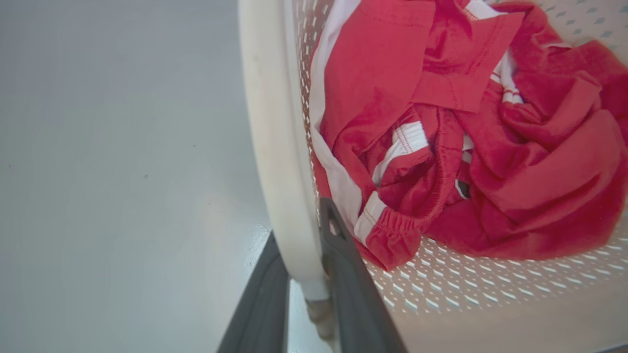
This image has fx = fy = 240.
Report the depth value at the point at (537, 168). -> Approximately 15.2 cm
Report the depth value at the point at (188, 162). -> Approximately 20.6 cm
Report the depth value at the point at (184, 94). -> Approximately 20.6 cm
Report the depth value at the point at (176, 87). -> Approximately 20.6 cm
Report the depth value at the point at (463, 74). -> Approximately 16.2 cm
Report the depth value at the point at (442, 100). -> Approximately 15.7 cm
